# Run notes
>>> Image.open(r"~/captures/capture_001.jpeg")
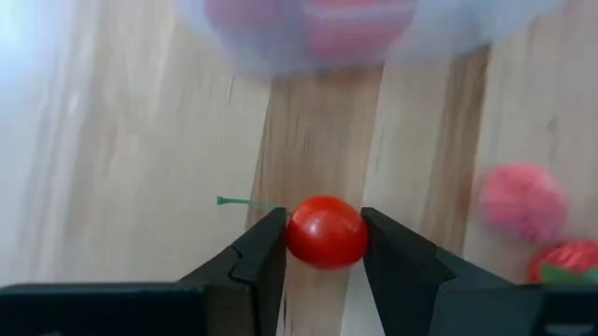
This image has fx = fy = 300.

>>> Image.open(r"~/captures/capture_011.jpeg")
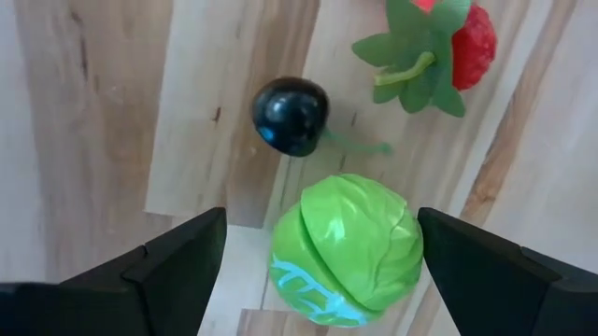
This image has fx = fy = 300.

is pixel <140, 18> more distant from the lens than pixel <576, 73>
No
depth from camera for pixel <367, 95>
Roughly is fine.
4 in
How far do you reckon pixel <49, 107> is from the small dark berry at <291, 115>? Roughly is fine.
3 in
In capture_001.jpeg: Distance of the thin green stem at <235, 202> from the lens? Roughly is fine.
5 in
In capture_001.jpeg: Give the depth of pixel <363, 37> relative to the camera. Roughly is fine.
5 in
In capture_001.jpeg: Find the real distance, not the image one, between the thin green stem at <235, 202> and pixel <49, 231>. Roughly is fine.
3 in
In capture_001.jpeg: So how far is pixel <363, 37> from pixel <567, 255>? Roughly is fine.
4 in
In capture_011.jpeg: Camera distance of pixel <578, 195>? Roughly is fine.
6 in
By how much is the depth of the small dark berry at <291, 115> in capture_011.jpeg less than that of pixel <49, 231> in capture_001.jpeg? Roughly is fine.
1 in
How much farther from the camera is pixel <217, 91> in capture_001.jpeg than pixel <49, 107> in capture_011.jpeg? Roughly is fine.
1 in
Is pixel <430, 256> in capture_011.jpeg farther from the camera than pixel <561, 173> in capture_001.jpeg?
No
